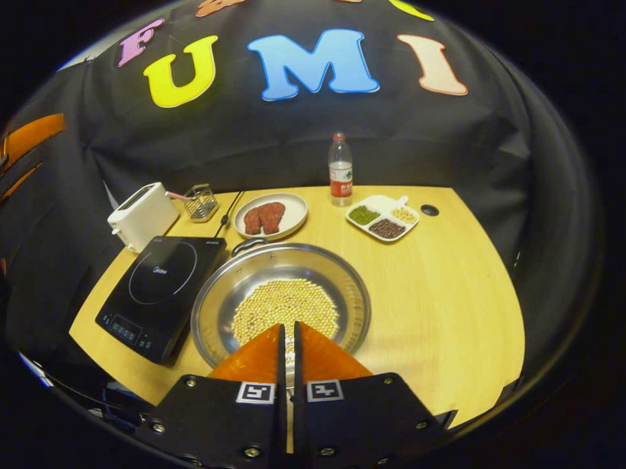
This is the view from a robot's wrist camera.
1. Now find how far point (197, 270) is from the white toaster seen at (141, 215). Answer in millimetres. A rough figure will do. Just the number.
303
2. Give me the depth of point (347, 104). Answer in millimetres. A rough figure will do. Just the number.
477
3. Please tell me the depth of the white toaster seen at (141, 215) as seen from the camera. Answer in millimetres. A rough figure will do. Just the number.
440
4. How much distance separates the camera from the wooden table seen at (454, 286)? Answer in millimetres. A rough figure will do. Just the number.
332
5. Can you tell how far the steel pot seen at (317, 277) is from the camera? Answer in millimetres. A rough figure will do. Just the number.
357
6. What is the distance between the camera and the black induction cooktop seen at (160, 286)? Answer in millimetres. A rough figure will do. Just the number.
316
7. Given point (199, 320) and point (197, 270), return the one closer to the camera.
point (199, 320)
